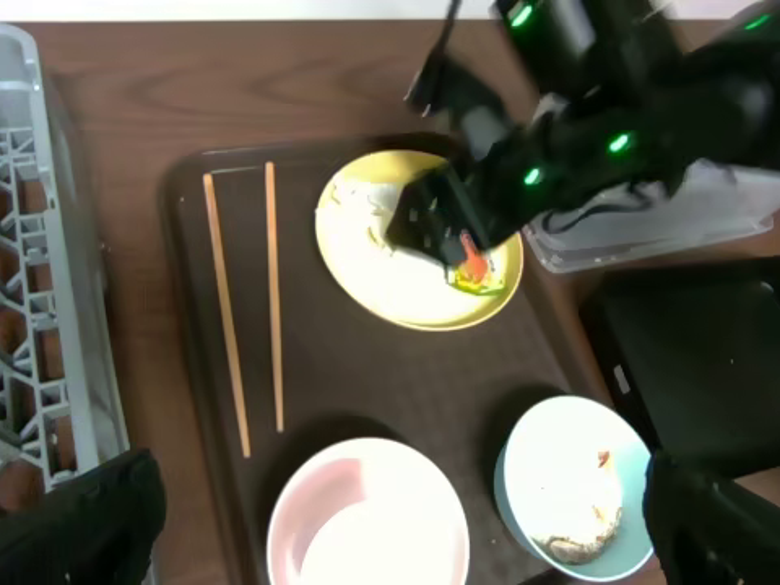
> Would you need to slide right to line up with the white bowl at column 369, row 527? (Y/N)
N
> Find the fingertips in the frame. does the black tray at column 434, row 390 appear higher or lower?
higher
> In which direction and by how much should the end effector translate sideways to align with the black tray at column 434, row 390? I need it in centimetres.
right by 2.7 centimetres
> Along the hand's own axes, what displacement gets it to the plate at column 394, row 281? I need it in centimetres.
left by 0.5 centimetres, down by 11.5 centimetres, forward by 33.3 centimetres
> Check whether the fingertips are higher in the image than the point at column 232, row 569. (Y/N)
Y
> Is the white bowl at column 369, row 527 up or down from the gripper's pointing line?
down
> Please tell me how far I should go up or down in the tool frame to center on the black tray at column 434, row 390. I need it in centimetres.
down by 17.7 centimetres
